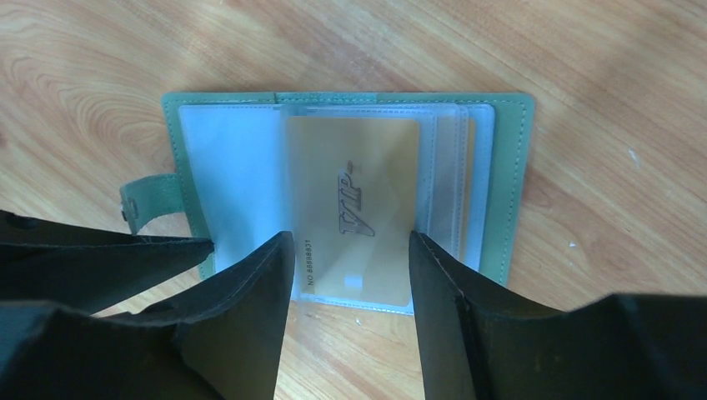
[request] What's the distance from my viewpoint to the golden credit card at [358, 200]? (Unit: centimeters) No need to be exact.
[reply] approximately 16 centimeters
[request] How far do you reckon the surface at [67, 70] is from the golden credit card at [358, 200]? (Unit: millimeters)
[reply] approximately 165 millimeters
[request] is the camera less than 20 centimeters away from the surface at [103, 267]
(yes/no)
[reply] yes
